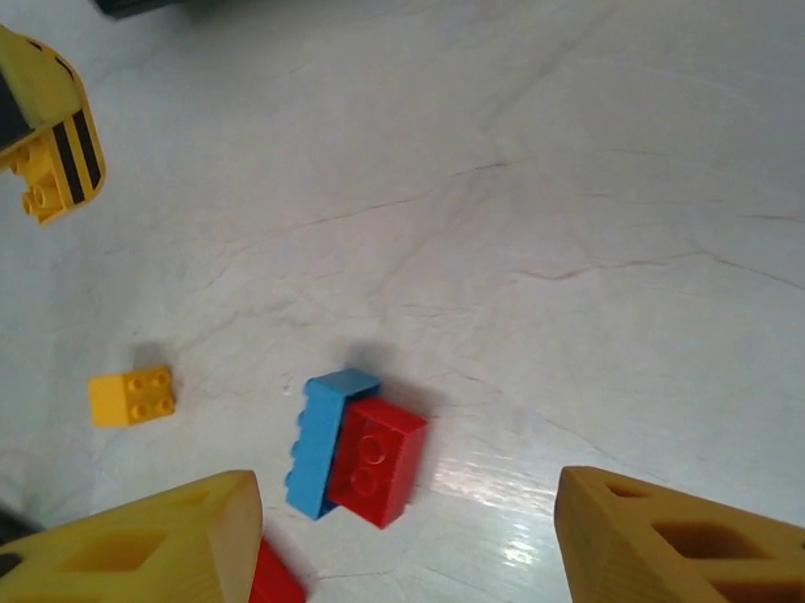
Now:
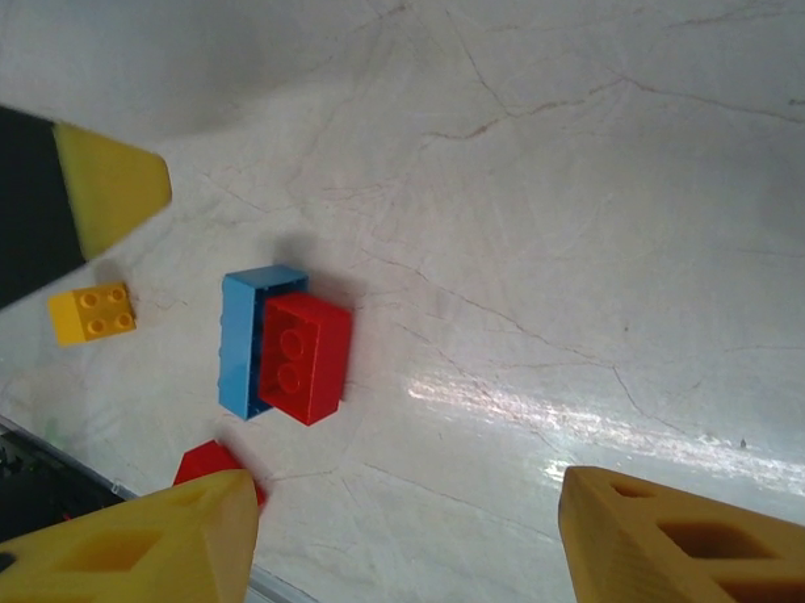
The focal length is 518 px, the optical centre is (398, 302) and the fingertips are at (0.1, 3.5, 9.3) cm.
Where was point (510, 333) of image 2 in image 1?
[587, 453]
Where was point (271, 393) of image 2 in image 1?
[340, 494]
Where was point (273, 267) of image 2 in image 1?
[347, 371]
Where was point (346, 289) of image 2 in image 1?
[421, 398]
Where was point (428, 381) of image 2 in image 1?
[502, 491]
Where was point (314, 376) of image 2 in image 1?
[394, 481]
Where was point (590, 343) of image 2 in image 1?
[666, 469]
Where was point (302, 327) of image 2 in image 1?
[386, 435]
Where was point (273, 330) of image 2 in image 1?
[351, 434]
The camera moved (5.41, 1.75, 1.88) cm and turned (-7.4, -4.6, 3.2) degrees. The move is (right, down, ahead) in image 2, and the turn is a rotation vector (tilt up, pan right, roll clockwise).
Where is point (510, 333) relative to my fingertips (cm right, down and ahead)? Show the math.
Same point in image 1: (587, 453)
Lens distortion: small
With the camera's turn undone = (587, 453) rotated by (7.4, 4.6, -3.2) degrees = (636, 375)
Shift in x = 636 - 510 = 126 px
Pixels from centre = 636 - 398 = 238 px
Depth = (focal length * move right - pixels from centre * move ahead) / shift = (518 * 5.41 - 238 * 1.88) / 126 = (2802.38 - 447.44) / 126 = 2354.94 / 126 = 18.7 cm
Right of the camera = (x - centre x) * depth / focal length = (510 - 398) * 18.7 / 518 = 4.0 cm
Down from the camera = (y - centre y) * depth / focal length = (333 - 302) * 18.7 / 518 = 1.1 cm
Offset = (right, down, depth) - fingertips = (4.0, 1.1, 18.7) - (0.1, 3.5, 9.3) = (3.9, -2.4, 9.4) cm
Between the fingers? no
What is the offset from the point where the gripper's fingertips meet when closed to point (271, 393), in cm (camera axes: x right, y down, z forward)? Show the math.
Same point in image 1: (340, 494)
Lens distortion: small
With the camera's turn undone = (340, 494) rotated by (7.4, 4.6, -3.2) degrees = (392, 422)
Shift in x = 392 - 271 = 121 px
Pixels from centre = 392 - 398 = -6 px
Depth = (focal length * move right - pixels from centre * move ahead) / shift = (518 * 5.41 - (-6) * 1.88) / 121 = (2802.38 - (-11.28)) / 121 = 2813.66 / 121 = 23.3 cm
Right of the camera = (x - centre x) * depth / focal length = (271 - 398) * 23.3 / 518 = -5.7 cm
Down from the camera = (y - centre y) * depth / focal length = (393 - 302) * 23.3 / 518 = 4.1 cm
Offset = (right, down, depth) - fingertips = (-5.7, 4.1, 23.3) - (0.1, 3.5, 9.3) = (-5.8, 0.6, 14.0) cm
Between the fingers? no
